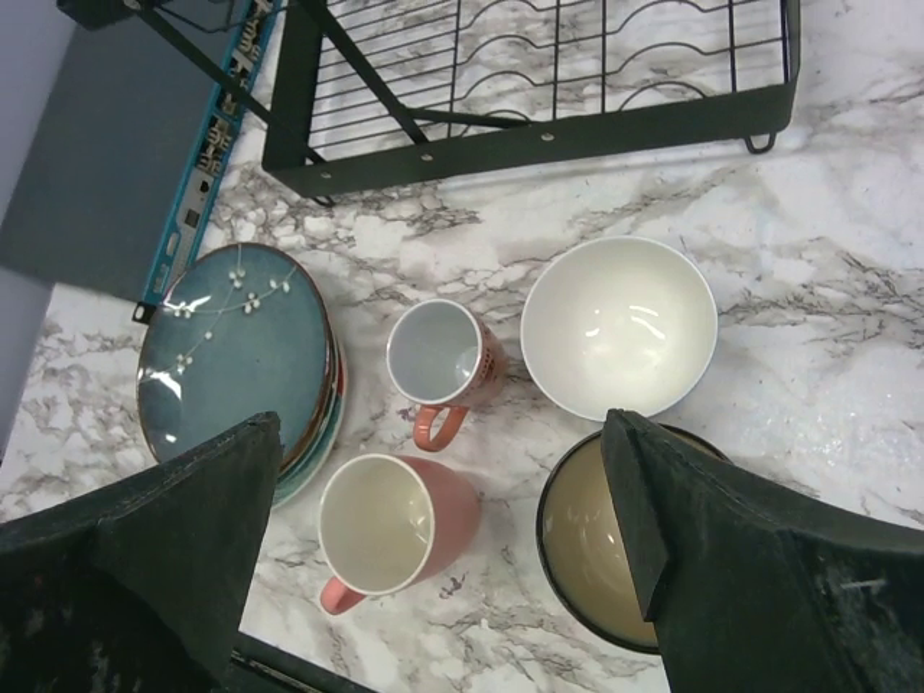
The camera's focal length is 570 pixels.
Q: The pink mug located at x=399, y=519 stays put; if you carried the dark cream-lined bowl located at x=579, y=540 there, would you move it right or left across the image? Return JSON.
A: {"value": "left"}
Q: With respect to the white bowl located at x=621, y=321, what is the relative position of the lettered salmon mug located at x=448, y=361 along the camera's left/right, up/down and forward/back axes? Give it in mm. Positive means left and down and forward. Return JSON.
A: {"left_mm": 124, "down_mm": 29, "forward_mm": 23}
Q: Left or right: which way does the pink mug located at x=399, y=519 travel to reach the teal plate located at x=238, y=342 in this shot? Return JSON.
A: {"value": "left"}
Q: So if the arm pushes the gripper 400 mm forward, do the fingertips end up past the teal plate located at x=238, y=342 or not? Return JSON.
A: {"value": true}
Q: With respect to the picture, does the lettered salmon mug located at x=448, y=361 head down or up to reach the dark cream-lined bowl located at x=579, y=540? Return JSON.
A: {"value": "down"}
